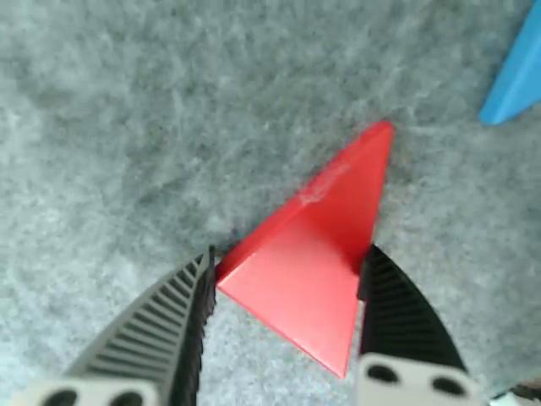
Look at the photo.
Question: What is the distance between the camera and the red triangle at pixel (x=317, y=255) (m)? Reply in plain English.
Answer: From the viewpoint of this photo, the red triangle at pixel (x=317, y=255) is 0.107 m away.

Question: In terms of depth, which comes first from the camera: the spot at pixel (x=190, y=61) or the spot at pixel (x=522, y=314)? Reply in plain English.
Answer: Between the spot at pixel (x=190, y=61) and the spot at pixel (x=522, y=314), the one more in the foreground is the spot at pixel (x=190, y=61).

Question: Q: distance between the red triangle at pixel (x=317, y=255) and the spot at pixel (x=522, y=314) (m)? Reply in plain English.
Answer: The actual distance between the red triangle at pixel (x=317, y=255) and the spot at pixel (x=522, y=314) is close to 0.090 m.

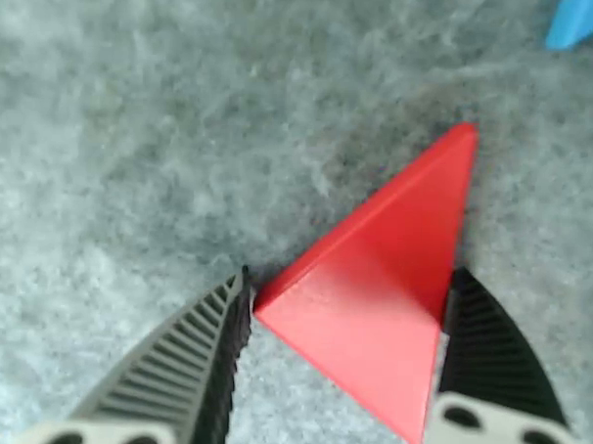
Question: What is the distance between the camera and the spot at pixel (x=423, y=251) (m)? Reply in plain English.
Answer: From the viewpoint of this photo, the spot at pixel (x=423, y=251) is 0.100 m away.

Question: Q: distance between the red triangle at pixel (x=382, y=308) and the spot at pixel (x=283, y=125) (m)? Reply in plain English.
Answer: The actual distance between the red triangle at pixel (x=382, y=308) and the spot at pixel (x=283, y=125) is close to 0.049 m.

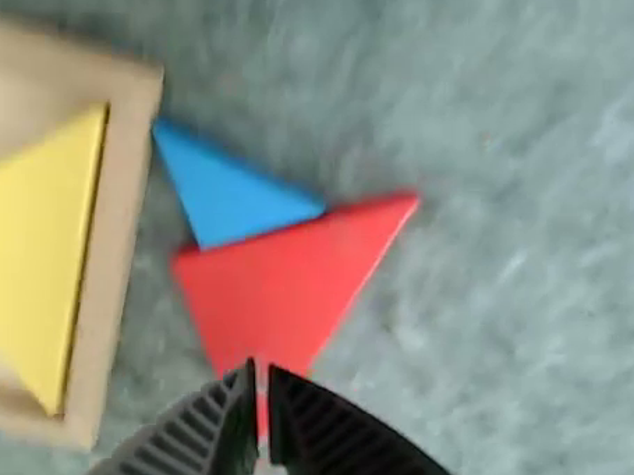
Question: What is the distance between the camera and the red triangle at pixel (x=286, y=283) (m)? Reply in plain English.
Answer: From the viewpoint of this photo, the red triangle at pixel (x=286, y=283) is 0.183 m away.

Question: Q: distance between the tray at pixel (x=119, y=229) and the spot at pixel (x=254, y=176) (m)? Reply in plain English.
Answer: The actual distance between the tray at pixel (x=119, y=229) and the spot at pixel (x=254, y=176) is close to 0.042 m.

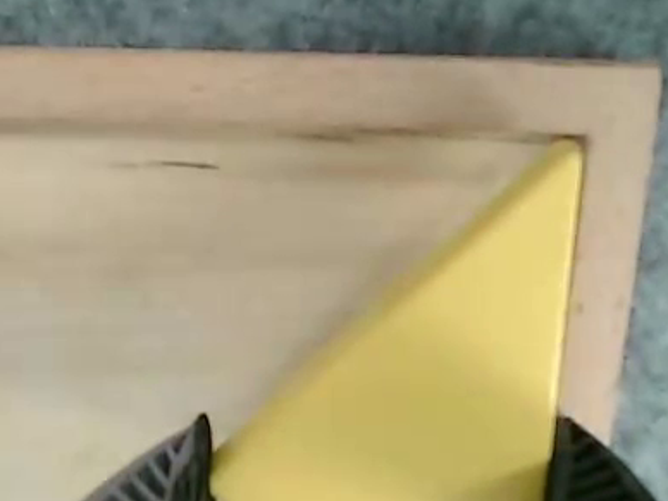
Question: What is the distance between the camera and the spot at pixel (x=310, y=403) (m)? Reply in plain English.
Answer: From the viewpoint of this photo, the spot at pixel (x=310, y=403) is 0.099 m away.

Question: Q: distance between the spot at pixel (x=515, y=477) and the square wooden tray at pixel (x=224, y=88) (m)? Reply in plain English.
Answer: The actual distance between the spot at pixel (x=515, y=477) and the square wooden tray at pixel (x=224, y=88) is close to 0.061 m.

